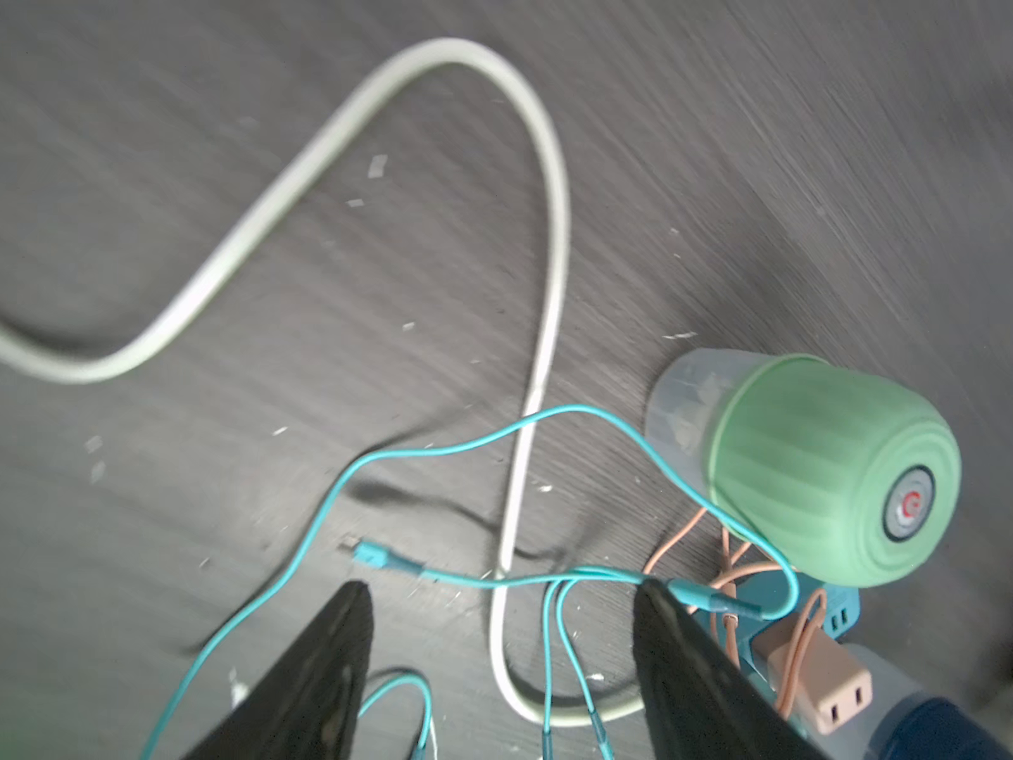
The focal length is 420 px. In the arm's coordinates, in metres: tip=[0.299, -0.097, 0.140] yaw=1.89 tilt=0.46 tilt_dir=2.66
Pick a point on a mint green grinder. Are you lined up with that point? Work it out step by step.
Mint green grinder: at (818, 449)
Spot straight below the gripper: (411, 437)
Error right in the image ≈ 0.138 m
Error up in the image ≈ 0.010 m (measured parallel to the ground, though from here the point appears below the landing spot)
Image right, in the arm's axes = (cos(yaw), sin(yaw)) = (cos(1.89), sin(1.89)) = (-0.314, 0.949)
Image up, in the arm's axes = (-sin(yaw), cos(yaw)) = (-0.949, -0.314)
Move = error right × image right + error up × image up = 0.138 × (-0.314, 0.949) + 0.010 × (-0.949, -0.314) = (-0.053, 0.128) m
Target = tip + move = (0.299, -0.097) + (-0.053, 0.128) = (0.246, 0.031) m
Distance to move = √((-0.053)² + 0.128²) = 0.139 m
Lined up (within 0.02 m)? 0.139 ≥ 0.02, so no
